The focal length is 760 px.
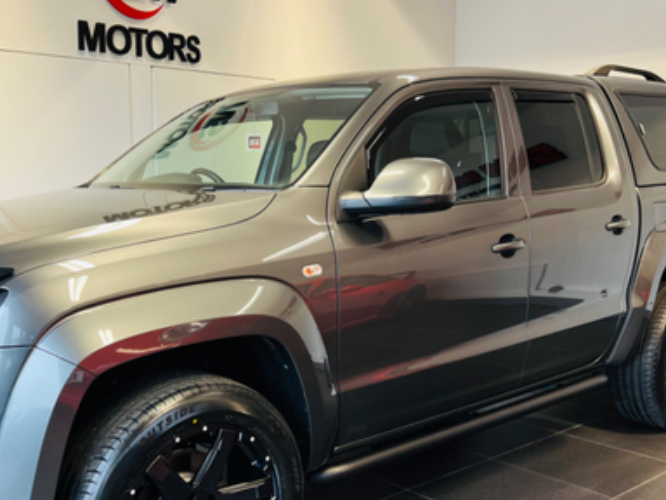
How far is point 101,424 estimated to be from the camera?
1.82 metres

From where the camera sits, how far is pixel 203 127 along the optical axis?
119 inches

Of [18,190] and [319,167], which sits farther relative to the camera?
[18,190]

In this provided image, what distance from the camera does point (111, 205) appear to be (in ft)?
7.55

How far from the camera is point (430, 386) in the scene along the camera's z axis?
258 cm

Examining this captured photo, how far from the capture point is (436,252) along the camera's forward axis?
2.51 meters

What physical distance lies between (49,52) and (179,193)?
2687 millimetres

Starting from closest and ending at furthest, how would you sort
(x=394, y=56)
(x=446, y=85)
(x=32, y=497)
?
(x=32, y=497)
(x=446, y=85)
(x=394, y=56)

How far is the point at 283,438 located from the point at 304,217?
2.10ft

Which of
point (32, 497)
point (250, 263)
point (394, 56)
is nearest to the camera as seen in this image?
point (32, 497)

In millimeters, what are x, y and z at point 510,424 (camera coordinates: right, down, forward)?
(926, 915, 4045)

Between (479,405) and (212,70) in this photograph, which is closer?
(479,405)

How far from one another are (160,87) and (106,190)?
2.67m

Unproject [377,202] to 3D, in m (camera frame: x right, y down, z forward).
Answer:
(0.13, -0.14, 2.24)

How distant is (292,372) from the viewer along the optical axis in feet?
7.14

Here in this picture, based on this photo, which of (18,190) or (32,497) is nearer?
(32,497)

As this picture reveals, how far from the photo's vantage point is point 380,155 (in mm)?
2531

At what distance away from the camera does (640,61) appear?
19.2 feet

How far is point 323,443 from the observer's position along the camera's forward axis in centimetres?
230

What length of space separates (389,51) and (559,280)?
13.7 feet

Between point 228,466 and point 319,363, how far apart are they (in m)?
0.39

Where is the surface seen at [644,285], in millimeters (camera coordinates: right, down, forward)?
(1362, 158, 3462)

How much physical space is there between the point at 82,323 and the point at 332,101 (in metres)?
1.31
